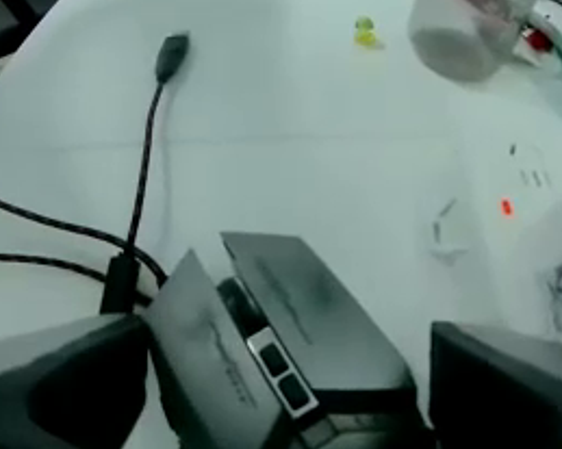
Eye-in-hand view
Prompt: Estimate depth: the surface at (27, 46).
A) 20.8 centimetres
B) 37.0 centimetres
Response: A

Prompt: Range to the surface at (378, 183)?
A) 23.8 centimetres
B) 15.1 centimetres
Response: B

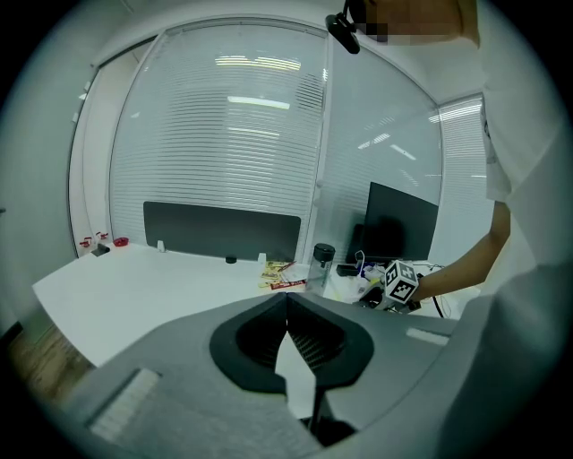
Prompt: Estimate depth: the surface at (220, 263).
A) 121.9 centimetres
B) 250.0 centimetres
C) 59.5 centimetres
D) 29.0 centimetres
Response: C

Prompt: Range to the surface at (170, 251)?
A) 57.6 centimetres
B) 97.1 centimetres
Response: A

